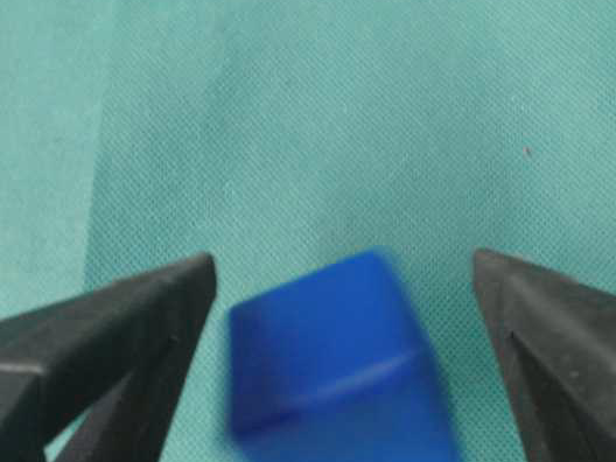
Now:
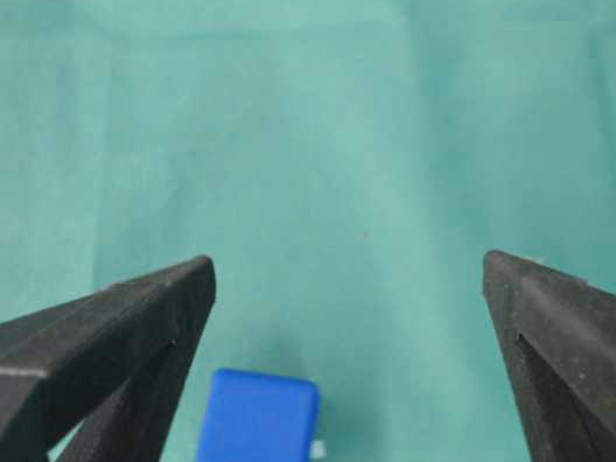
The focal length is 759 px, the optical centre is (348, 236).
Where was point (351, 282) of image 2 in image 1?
hidden
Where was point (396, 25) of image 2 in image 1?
out of view
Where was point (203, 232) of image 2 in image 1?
[271, 196]
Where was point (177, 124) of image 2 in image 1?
[243, 31]
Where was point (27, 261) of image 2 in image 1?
[14, 225]
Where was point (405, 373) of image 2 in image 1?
hidden
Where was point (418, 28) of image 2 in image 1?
out of view
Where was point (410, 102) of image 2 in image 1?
[602, 7]
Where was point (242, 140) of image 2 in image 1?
[337, 59]
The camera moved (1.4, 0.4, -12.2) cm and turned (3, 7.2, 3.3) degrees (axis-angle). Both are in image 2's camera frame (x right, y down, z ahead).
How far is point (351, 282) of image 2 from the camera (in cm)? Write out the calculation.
Match in image 1: hidden, so can't triangulate
Depth by eye: about 34.2 cm
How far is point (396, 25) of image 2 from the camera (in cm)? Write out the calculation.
Match in image 1: out of view, so can't triangulate
Depth by eye: about 37.3 cm
